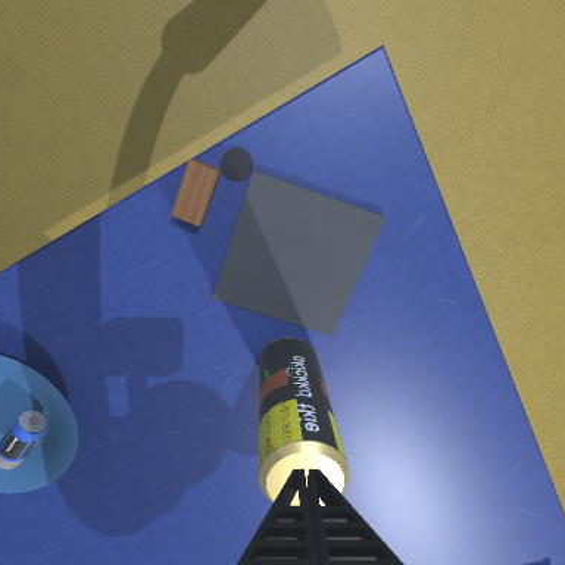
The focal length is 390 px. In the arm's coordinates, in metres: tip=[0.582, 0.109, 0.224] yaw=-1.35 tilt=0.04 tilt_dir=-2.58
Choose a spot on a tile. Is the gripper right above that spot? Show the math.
Tile: at (296, 253)
Where the gripper would land: (274, 260)
Gap right in the image ≈ 0.018 m
Gap up in the image ≈ 0.005 m
Image right, in the arm's axes = (cos(yaw), sin(yaw)) = (cos(-1.35), sin(-1.35)) = (0.219, -0.976)
Image up, in the arm's axes = (-sin(yaw), cos(yaw)) = (0.976, 0.219)
Move = gap right × image right + gap up × image up = 0.018 × (0.219, -0.976) + 0.005 × (0.976, 0.219) = (0.009, -0.016) m
New position = tip + move = (0.582, 0.109) + (0.009, -0.016) = (0.591, 0.093) m
Length of the move = √(0.009² + (-0.016)²) = 0.018 m
Lined up (within 0.02 m)? 0.018 < 0.02, so yes
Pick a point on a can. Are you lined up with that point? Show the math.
Can: at (296, 420)
Where the gripper would land: (274, 260)
Gap right in the image ≈ 0.010 m
Gap up in the image ≈ -0.071 m
Image right, in the arm's axes = (cos(yaw), sin(yaw)) = (cos(-1.35), sin(-1.35)) = (0.219, -0.976)
Image up, in the arm's axes = (-sin(yaw), cos(yaw)) = (0.976, 0.219)
Move = gap right × image right + gap up × image up = 0.010 × (0.219, -0.976) + (-0.071) × (0.976, 0.219) = (-0.067, -0.025) m
New position = tip + move = (0.582, 0.109) + (-0.067, -0.025) = (0.515, 0.084) m
Length of the move = √((-0.067)² + (-0.025)²) = 0.072 m
Lined up (within 0.02 m)? 0.072 ≥ 0.02, so no
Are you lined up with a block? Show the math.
Block: at (196, 192)
Where the gripper would land: (274, 260)
Gap right in the image ≈ -0.057 m
Gap up in the image ≈ 0.056 m
Image right, in the arm's axes = (cos(yaw), sin(yaw)) = (cos(-1.35), sin(-1.35)) = (0.219, -0.976)
Image up, in the arm's axes = (-sin(yaw), cos(yaw)) = (0.976, 0.219)
Move = gap right × image right + gap up × image up = -0.057 × (0.219, -0.976) + 0.056 × (0.976, 0.219) = (0.042, 0.068) m
New position = tip + move = (0.582, 0.109) + (0.042, 0.068) = (0.624, 0.177) m
Length of the move = √(0.042² + 0.068²) = 0.080 m
Lined up (within 0.02 m)? 0.080 ≥ 0.02, so no
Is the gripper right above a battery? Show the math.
Battery: at (19, 439)
Where the gripper would land: (274, 260)
Gap right in the image ≈ -0.219 m
Gap up in the image ≈ -0.152 m
Image right, in the arm's axes = (cos(yaw), sin(yaw)) = (cos(-1.35), sin(-1.35)) = (0.219, -0.976)
Image up, in the arm's axes = (-sin(yaw), cos(yaw)) = (0.976, 0.219)
Move = gap right × image right + gap up × image up = -0.219 × (0.219, -0.976) + (-0.152) × (0.976, 0.219) = (-0.196, 0.180) m
New position = tip + move = (0.582, 0.109) + (-0.196, 0.180) = (0.386, 0.289) m
Length of the move = √((-0.196)² + 0.180²) = 0.266 m
Lined up (within 0.02 m)? 0.266 ≥ 0.02, so no
